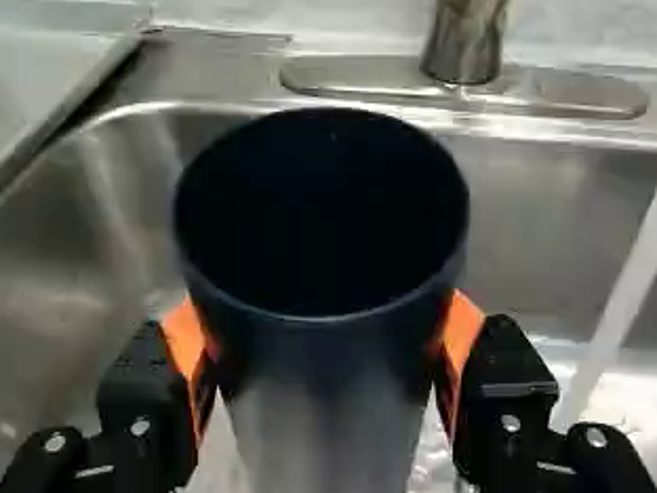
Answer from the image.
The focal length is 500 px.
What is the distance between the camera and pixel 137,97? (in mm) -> 364 mm
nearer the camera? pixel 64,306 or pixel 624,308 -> pixel 624,308
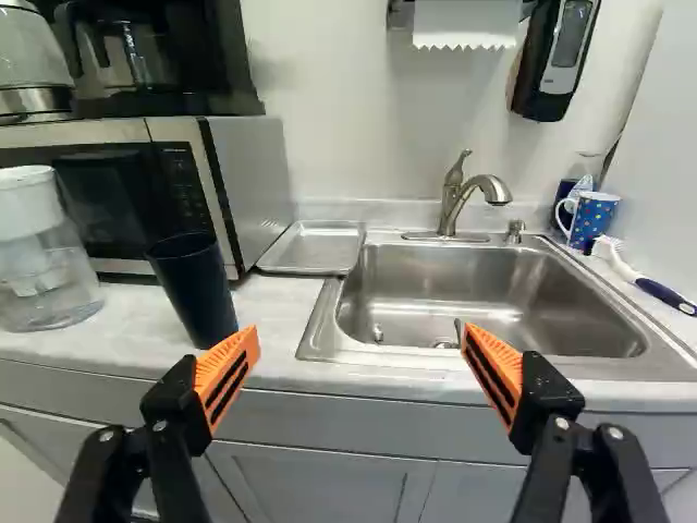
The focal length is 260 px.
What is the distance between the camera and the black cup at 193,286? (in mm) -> 354 mm
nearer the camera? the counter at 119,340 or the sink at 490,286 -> the counter
